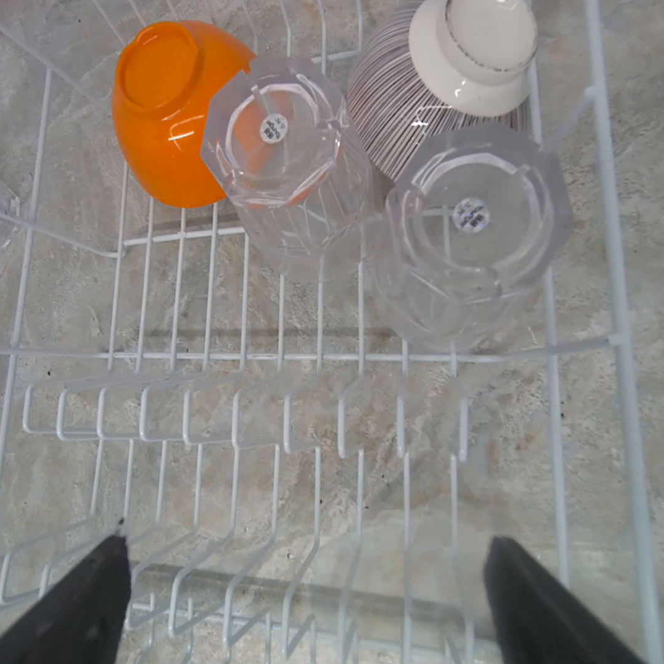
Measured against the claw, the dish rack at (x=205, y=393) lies left.
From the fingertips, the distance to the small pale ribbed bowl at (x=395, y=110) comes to 203 millimeters.
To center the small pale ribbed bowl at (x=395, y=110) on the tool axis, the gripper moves 49 millimeters right and 83 millimeters up.
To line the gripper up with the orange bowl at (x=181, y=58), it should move 71 millimeters left and 108 millimeters up.
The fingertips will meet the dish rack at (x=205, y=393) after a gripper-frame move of 70 millimeters left, 88 millimeters down and 183 millimeters forward.
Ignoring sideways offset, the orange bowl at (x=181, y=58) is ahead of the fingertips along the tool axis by 225 millimeters.
